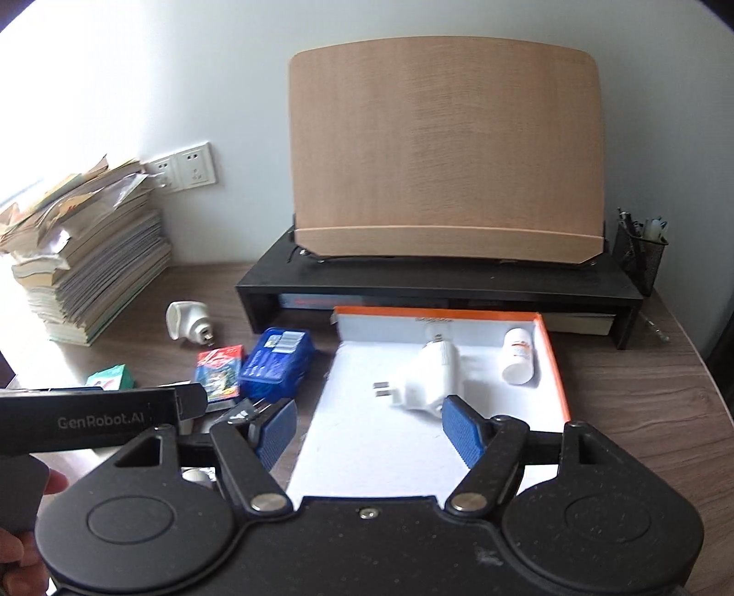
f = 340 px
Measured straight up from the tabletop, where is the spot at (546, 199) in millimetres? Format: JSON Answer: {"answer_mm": 151}
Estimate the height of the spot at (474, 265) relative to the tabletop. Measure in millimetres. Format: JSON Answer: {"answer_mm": 76}
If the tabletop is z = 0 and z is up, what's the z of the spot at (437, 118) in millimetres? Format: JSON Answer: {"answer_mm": 237}
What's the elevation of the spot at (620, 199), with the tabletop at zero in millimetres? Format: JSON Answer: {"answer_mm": 130}
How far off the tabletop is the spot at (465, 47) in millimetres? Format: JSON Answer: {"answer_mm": 330}
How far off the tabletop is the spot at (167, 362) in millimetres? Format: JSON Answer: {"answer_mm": 0}
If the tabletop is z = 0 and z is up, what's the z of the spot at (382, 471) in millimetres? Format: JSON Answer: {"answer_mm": 0}
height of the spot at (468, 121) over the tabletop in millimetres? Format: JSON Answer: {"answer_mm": 234}
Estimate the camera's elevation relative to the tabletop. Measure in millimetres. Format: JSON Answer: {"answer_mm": 262}
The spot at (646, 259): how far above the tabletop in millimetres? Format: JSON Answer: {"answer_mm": 64}
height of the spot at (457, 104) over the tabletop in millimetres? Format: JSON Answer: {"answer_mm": 255}
